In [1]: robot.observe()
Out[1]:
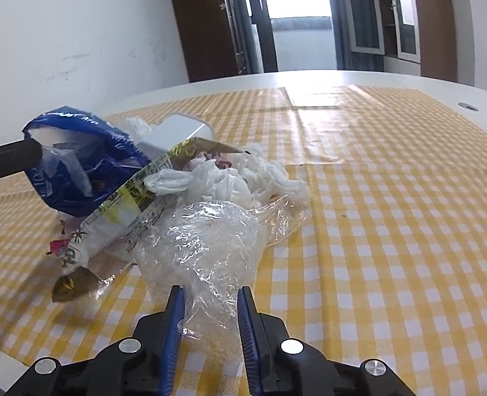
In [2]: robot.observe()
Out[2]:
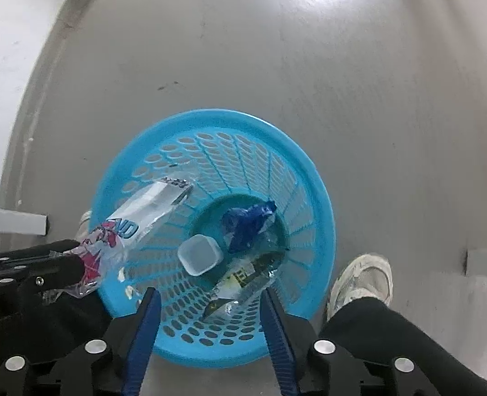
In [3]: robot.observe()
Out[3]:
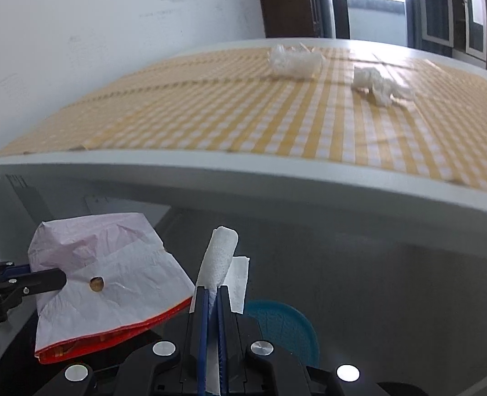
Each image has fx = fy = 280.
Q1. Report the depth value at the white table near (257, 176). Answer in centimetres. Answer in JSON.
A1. {"value_cm": 20.8}

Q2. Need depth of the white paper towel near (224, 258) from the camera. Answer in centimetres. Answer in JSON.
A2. {"value_cm": 13.4}

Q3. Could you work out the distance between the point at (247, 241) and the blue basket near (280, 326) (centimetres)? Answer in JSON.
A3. {"value_cm": 53.7}

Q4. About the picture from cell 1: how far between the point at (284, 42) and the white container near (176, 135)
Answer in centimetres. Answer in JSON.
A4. {"value_cm": 354.5}

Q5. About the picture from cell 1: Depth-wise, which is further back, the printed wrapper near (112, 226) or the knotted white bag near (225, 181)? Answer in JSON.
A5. {"value": "knotted white bag"}

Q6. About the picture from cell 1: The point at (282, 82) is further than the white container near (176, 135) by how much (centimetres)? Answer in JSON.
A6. {"value_cm": 57.7}

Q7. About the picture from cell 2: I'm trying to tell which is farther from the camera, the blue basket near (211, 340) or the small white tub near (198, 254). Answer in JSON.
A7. {"value": "small white tub"}

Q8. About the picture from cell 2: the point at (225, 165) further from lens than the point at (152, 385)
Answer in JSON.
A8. {"value": false}

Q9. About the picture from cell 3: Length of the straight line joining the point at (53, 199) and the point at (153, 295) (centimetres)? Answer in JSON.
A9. {"value_cm": 71.7}

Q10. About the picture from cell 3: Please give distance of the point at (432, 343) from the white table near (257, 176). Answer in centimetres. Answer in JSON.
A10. {"value_cm": 93.0}

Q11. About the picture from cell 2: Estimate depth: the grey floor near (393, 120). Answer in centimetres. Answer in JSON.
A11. {"value_cm": 51.3}

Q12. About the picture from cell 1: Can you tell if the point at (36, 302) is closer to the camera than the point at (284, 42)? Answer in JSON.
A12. {"value": true}

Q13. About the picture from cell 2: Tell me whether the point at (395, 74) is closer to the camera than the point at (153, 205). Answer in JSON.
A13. {"value": false}

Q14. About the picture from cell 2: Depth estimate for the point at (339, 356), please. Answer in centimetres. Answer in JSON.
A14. {"value_cm": 7.0}

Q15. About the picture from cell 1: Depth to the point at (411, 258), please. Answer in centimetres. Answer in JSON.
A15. {"value_cm": 17.5}

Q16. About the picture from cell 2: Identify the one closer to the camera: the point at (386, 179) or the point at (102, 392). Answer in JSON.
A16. {"value": "point at (102, 392)"}

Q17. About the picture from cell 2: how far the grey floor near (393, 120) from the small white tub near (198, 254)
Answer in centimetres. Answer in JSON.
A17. {"value_cm": 47.4}

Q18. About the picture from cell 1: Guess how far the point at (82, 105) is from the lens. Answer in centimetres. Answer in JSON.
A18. {"value_cm": 102.7}

